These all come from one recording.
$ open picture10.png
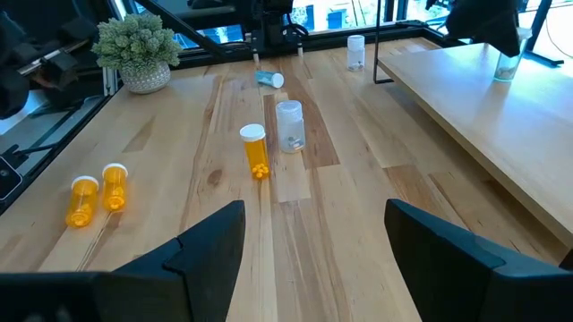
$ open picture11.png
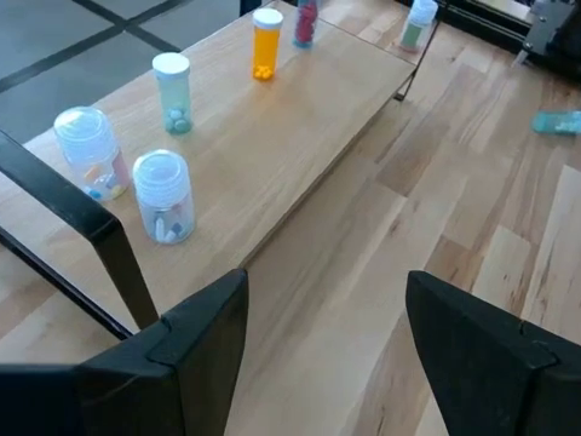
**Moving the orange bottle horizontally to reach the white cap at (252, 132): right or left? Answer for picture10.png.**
right

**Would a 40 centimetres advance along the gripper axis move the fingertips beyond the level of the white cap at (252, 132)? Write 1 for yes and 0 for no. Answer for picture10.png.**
1

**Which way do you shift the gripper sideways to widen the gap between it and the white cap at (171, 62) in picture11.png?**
right

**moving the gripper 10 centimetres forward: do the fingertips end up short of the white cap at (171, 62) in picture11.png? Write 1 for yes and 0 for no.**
1

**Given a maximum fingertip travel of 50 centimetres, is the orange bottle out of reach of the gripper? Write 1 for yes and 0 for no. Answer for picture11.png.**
0

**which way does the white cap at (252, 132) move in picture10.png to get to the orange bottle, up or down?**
down

